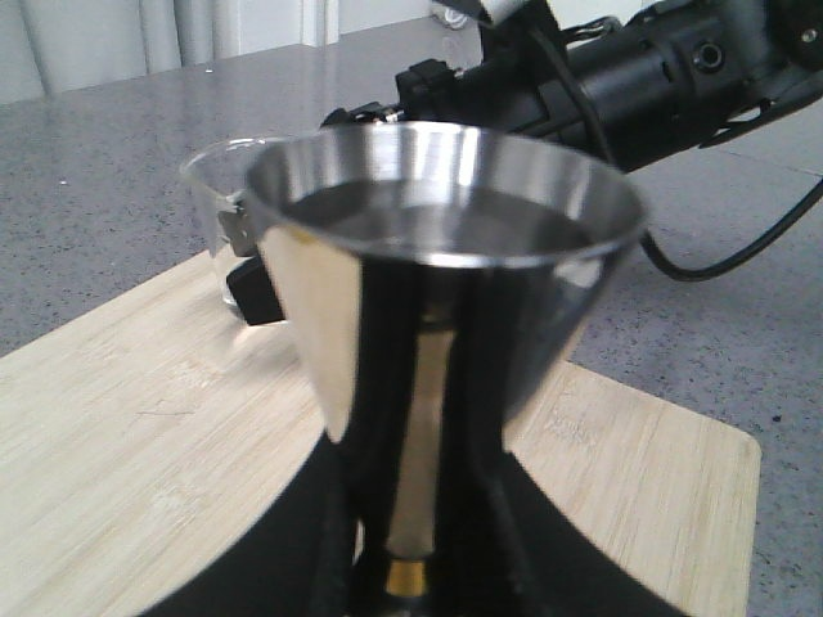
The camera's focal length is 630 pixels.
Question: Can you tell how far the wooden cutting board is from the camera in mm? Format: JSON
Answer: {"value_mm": 232}

